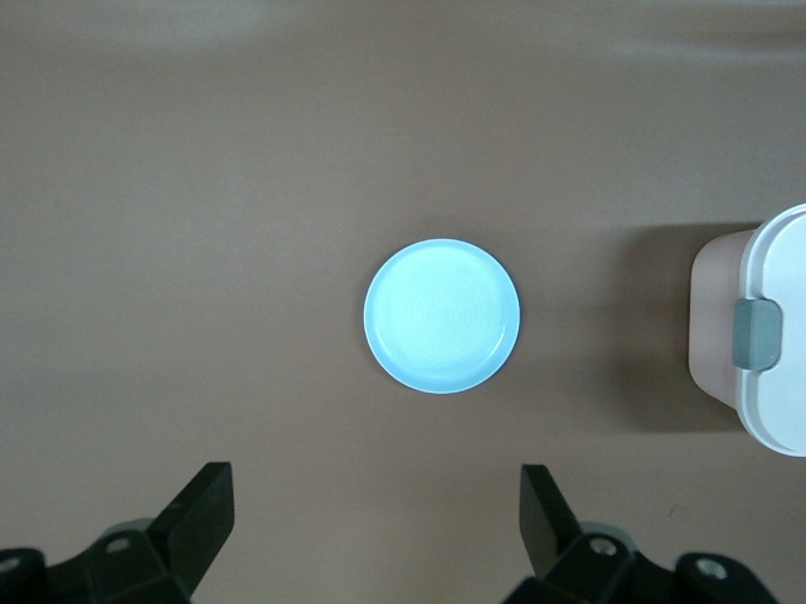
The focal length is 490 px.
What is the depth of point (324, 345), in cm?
60.6
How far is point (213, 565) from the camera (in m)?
0.636
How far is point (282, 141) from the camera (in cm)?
58.5
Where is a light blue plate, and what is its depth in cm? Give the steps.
Pixel: (441, 307)
Opposite edges: (364, 316), (519, 316)
Size in the image = 519 - 364 = 155 px
Actual size ≈ 18.5 cm
Depth = focal length · actual size / size in the image = 490 · 18.5 / 155 = 58.5 cm
